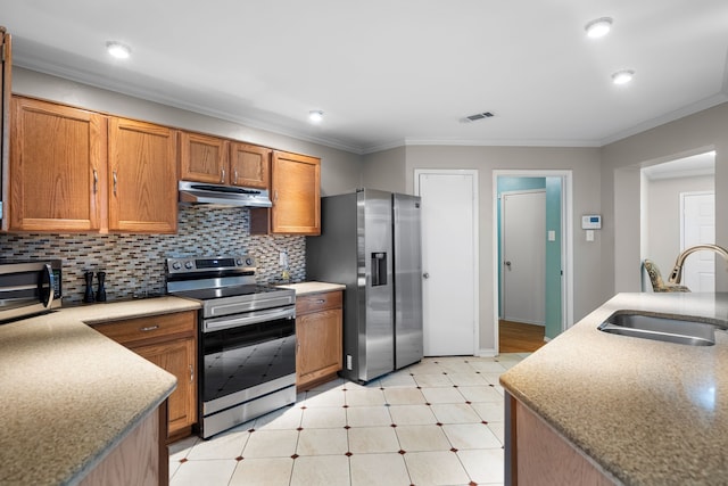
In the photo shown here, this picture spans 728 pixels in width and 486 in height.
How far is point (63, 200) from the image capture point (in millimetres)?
2189

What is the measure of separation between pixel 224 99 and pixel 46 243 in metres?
1.55

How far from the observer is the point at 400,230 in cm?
362

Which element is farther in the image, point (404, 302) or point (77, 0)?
point (404, 302)

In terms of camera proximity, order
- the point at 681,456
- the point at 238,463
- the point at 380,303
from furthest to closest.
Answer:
the point at 380,303, the point at 238,463, the point at 681,456

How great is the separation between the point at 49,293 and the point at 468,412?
9.17 feet

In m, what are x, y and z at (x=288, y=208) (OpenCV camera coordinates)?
(-0.69, -0.31, 3.37)

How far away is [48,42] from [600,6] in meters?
2.91

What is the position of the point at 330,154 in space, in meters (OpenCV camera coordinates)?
(-0.37, -0.98, 4.07)

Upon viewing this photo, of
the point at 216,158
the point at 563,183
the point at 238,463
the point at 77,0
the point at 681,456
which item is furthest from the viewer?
the point at 563,183

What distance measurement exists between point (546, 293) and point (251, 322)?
3.61 metres

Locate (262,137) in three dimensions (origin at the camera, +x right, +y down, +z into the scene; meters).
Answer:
(-0.94, -0.97, 3.38)

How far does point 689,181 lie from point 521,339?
146 inches

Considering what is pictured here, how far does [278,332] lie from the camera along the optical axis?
9.31 feet

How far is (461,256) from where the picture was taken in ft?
13.2

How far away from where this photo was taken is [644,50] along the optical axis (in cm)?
218

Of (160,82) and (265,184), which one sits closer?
(160,82)

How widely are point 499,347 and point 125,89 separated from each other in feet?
14.5

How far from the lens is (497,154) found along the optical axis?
13.2 ft

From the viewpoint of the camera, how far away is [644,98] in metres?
2.91

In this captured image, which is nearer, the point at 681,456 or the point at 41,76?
the point at 681,456

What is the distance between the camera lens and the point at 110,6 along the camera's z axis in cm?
176

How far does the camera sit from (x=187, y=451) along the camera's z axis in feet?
7.52
